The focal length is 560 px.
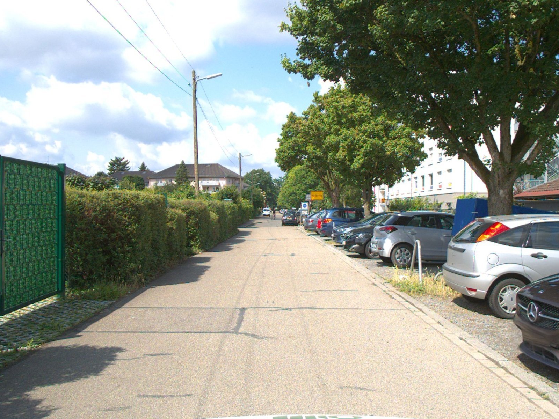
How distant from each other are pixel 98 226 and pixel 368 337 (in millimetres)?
5620

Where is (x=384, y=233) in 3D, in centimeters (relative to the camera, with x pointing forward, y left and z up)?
(1553, -290, -62)

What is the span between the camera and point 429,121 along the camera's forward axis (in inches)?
439

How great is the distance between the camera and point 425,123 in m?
11.1

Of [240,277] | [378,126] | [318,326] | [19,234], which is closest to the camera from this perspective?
[318,326]

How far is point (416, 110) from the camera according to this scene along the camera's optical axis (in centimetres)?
1074

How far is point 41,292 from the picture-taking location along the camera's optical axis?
8646 mm

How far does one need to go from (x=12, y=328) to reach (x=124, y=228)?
365cm

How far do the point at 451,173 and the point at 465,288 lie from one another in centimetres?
5016

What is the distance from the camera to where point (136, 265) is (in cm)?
1070

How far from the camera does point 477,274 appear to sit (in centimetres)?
822

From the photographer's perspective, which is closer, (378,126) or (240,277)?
(240,277)

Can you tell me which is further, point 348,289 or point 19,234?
point 348,289

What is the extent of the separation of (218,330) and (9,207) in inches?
128

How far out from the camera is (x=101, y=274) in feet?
34.1

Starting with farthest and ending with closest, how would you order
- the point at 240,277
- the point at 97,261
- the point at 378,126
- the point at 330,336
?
the point at 378,126 → the point at 240,277 → the point at 97,261 → the point at 330,336

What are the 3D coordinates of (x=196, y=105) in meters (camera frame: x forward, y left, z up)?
(25.99, 3.81, 4.57)

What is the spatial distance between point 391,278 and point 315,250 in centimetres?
918

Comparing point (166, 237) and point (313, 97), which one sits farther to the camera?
point (313, 97)

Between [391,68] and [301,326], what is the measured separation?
6118mm

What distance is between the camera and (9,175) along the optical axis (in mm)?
7588

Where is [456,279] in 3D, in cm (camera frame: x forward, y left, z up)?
(861, -272, -103)

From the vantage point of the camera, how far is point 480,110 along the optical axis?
1051 cm
